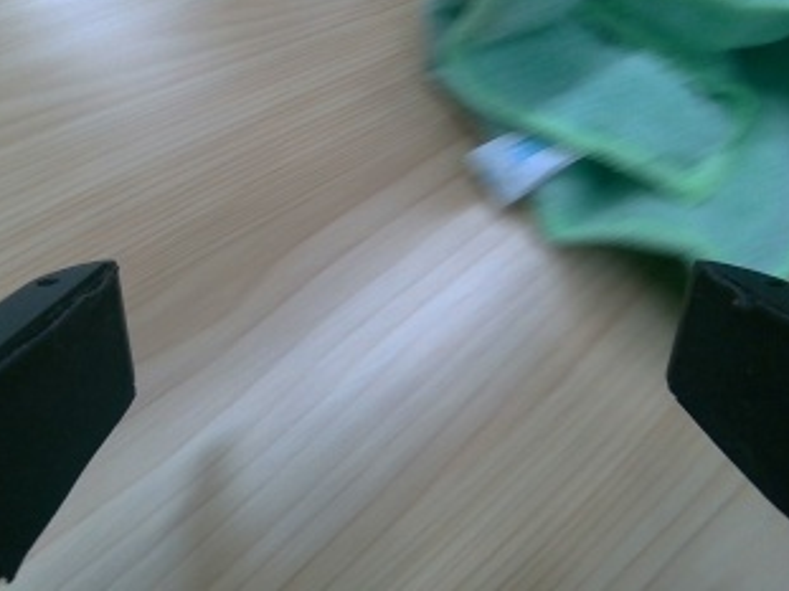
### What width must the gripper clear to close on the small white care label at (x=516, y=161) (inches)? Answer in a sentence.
The real width of the small white care label at (x=516, y=161) is roughly 1.0 in.

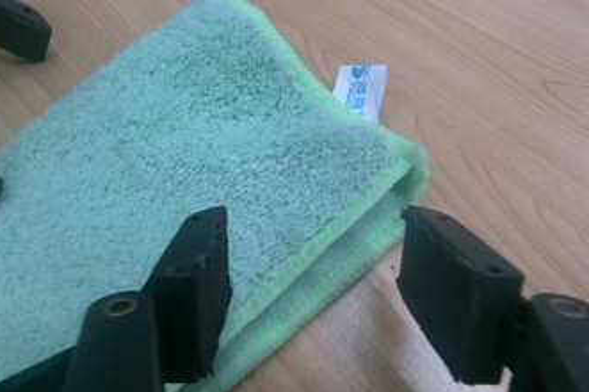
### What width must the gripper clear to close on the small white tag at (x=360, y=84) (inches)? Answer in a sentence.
The real width of the small white tag at (x=360, y=84) is roughly 0.8 in.

